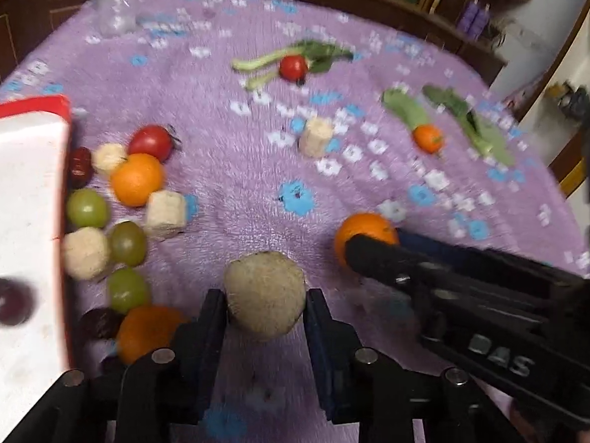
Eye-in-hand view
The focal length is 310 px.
the round tan fruit real width	3.1 cm.
dist the dark plum at (11, 301) to the round tan fruit at (265, 299)	13.5 cm.
